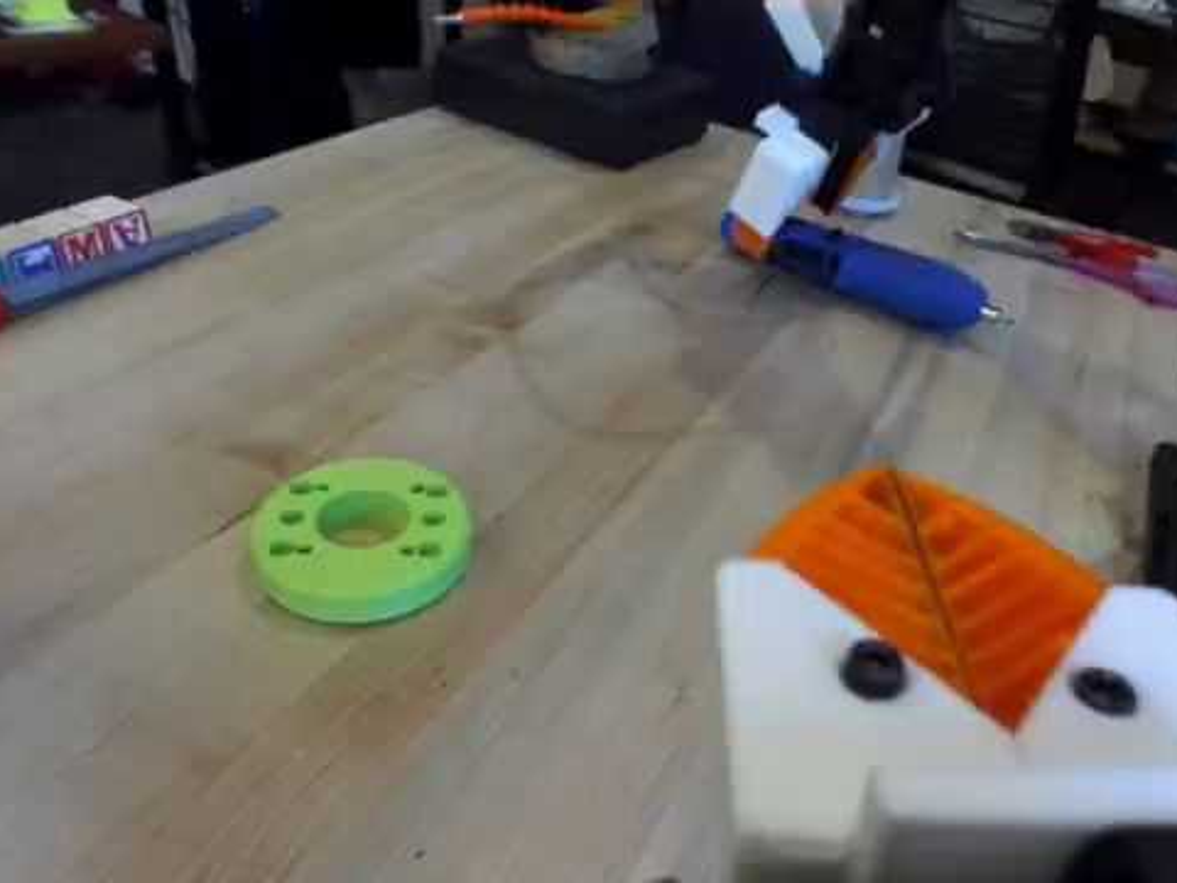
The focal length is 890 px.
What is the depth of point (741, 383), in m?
0.549
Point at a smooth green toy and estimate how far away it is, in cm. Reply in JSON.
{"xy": [356, 540], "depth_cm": 39.5}
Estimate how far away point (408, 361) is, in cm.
52.0
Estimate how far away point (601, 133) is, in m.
0.809
